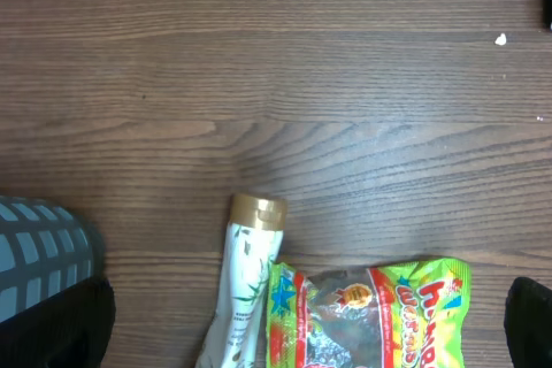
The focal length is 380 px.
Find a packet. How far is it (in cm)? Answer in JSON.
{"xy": [366, 319], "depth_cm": 30.5}
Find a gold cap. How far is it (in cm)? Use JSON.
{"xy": [259, 211], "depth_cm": 30.3}
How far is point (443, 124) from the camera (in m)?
0.358
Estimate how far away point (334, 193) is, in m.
0.352
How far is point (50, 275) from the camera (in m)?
0.242
